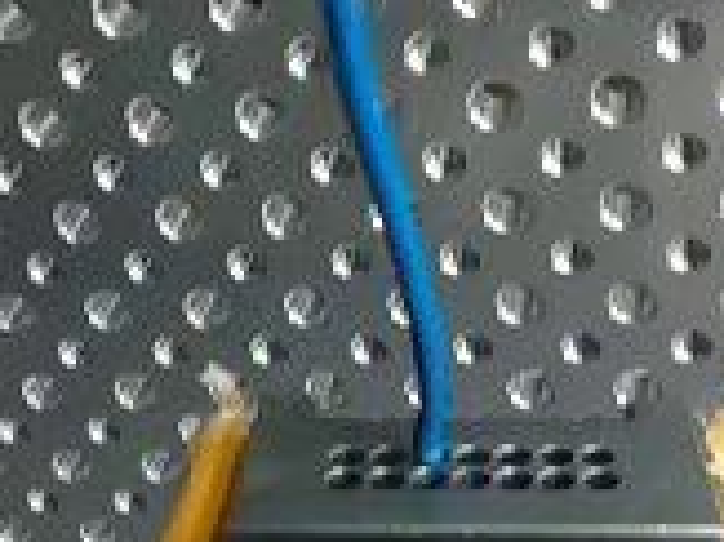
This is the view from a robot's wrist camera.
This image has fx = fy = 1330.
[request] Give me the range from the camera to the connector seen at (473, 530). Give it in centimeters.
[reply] 10.9 cm
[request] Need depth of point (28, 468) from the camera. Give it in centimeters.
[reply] 29.1 cm
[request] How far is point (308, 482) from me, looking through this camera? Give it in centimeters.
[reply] 11.7 cm
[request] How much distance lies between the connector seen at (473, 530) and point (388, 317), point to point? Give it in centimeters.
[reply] 14.0 cm
